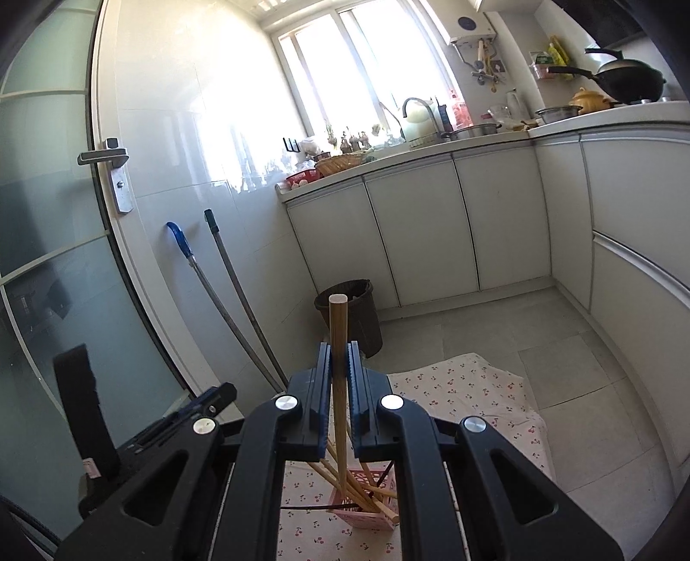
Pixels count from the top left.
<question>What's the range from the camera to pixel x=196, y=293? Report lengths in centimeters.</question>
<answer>66.6 cm.</answer>
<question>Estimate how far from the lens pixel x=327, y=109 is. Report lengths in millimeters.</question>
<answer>1574 mm.</answer>
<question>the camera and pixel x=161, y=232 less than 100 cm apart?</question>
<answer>Yes.</answer>
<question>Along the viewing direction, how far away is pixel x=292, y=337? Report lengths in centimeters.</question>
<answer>108.0 cm.</answer>
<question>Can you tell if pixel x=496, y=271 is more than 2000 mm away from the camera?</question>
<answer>No.</answer>
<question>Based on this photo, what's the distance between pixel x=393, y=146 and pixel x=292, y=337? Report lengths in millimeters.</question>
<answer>1250 mm.</answer>
